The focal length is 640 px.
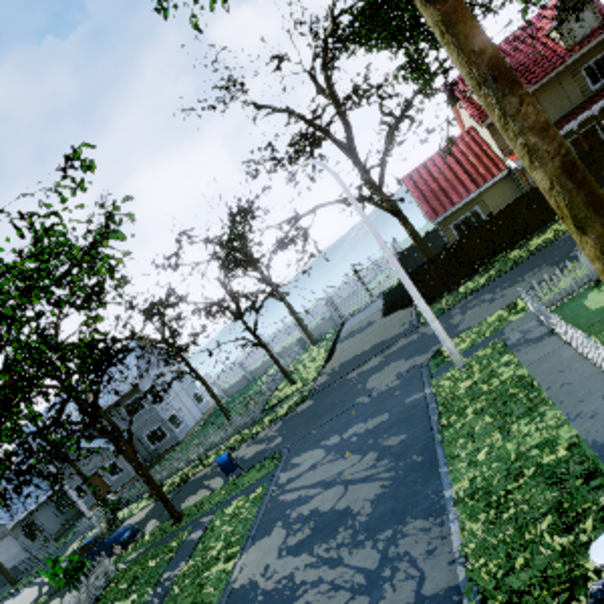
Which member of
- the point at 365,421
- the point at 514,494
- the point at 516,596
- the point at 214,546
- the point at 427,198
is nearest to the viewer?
the point at 516,596

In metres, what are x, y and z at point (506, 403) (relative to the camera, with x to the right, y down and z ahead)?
(5.18, 2.68, 16.59)

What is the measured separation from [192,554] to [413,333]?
17002 millimetres

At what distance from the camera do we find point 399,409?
2242 centimetres

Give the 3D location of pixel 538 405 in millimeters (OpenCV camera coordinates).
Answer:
(5453, 2486, 15101)

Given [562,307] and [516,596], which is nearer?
[516,596]

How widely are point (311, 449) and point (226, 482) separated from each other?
649 cm

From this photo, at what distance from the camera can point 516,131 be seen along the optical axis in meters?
16.7

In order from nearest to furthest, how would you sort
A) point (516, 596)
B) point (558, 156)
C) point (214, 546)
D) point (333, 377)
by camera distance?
1. point (516, 596)
2. point (558, 156)
3. point (214, 546)
4. point (333, 377)

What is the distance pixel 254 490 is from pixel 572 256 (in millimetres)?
15646

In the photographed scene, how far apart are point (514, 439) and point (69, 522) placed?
4728 cm

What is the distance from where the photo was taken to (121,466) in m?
49.3

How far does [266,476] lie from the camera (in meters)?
25.5

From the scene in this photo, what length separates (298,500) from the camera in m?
20.0

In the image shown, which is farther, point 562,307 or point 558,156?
point 562,307

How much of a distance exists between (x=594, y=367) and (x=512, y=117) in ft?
20.2

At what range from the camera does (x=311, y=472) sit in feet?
72.5

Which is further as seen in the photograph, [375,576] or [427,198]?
[427,198]

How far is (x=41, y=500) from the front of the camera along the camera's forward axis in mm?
49675

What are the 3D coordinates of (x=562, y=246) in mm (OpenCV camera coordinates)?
(11322, -2102, 30072)

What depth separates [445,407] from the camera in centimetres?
1927

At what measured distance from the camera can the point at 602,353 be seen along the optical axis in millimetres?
13343

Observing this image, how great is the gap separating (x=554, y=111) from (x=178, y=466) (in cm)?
3104
